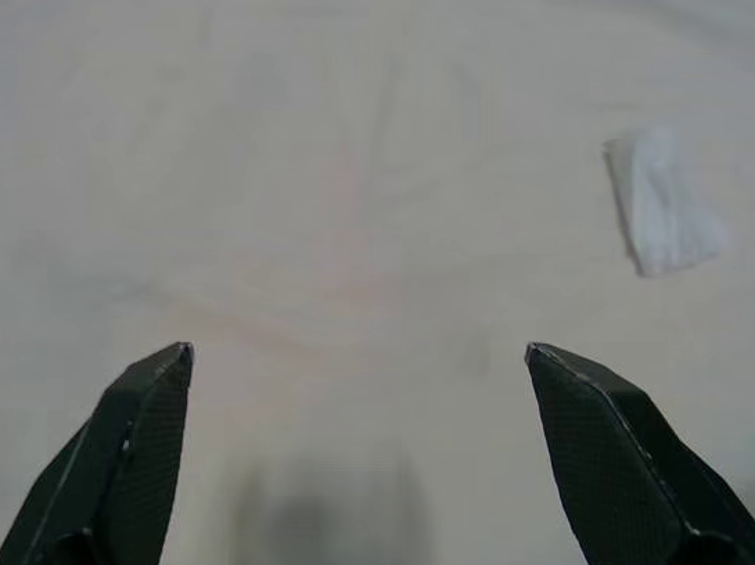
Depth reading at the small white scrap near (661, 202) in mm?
341 millimeters

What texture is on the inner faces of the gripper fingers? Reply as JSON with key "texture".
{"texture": "fine ridges"}

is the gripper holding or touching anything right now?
No, the gripper isn't holding or touching anything.

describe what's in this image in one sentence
Two dark gripper fingers are open over a pale, smudged surface, with a small folded white piece of cloth or tissue lying toward the upper right.

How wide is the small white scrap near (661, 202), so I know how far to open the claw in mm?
50 millimeters

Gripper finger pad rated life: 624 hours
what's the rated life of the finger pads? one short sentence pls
The finger pads are rated for 624 hours.

